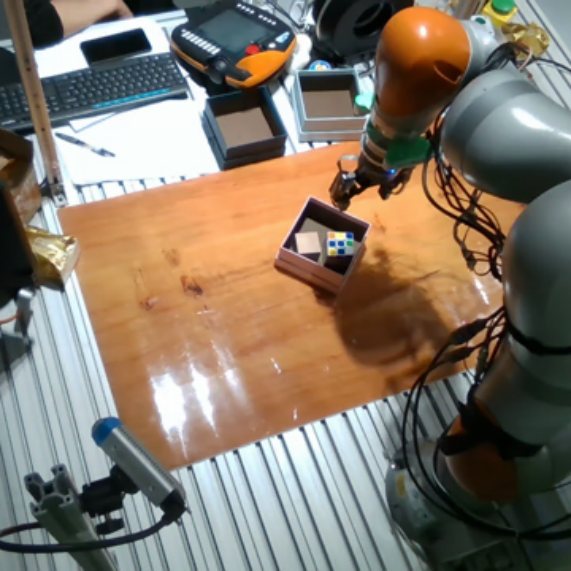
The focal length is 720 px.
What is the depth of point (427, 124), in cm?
107.6
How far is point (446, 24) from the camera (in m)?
0.96
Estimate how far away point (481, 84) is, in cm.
86.5
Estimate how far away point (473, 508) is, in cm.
98.4
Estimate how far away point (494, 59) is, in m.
0.98
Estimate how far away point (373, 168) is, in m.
1.20
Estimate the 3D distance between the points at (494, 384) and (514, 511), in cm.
19.9
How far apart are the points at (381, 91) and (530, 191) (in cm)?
30.0
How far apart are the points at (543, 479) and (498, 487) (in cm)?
6.0
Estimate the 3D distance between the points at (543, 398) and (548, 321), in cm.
15.0
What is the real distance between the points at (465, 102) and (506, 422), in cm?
39.9
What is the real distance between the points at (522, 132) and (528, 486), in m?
0.46
